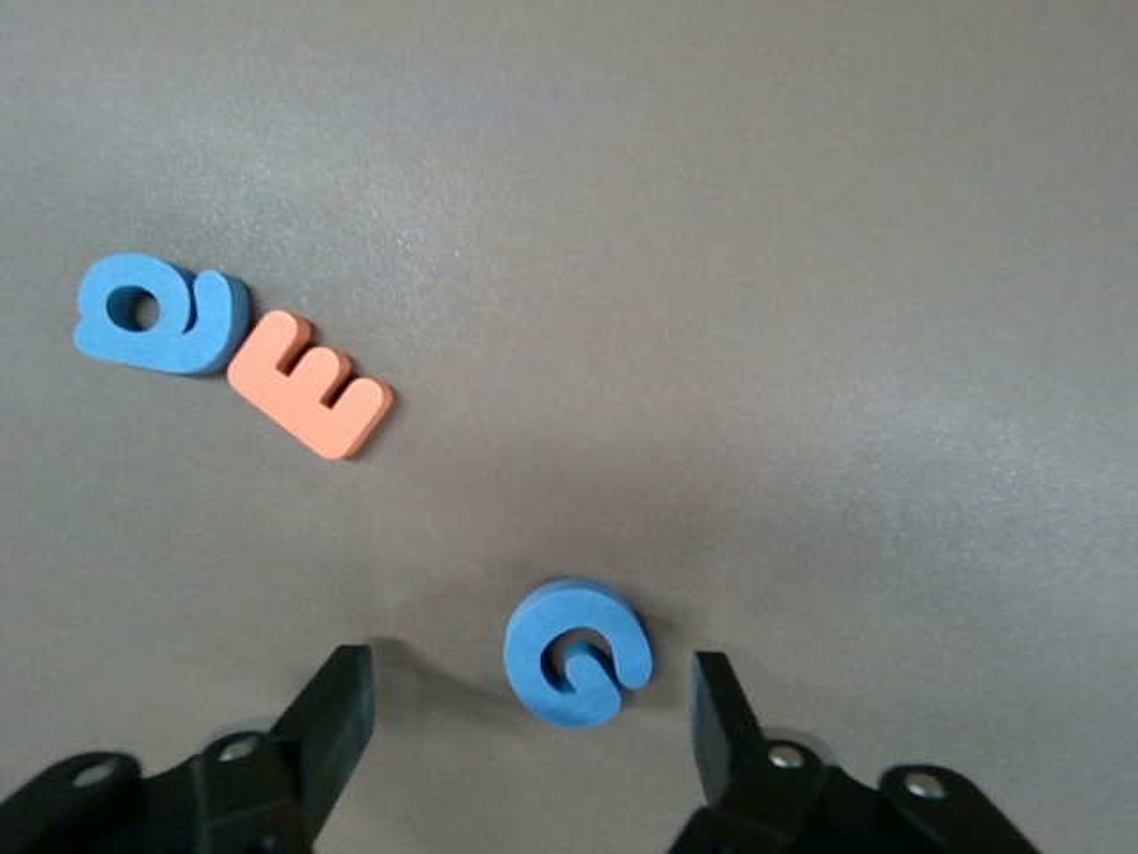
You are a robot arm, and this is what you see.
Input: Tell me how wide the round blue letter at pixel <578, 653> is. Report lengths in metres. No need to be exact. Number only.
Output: 0.03
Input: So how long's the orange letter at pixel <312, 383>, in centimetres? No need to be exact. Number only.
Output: 3
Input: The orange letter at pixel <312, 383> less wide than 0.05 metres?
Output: Yes.
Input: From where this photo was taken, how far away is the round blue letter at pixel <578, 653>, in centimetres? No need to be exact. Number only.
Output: 15
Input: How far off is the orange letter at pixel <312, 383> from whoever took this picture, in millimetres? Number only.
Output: 147
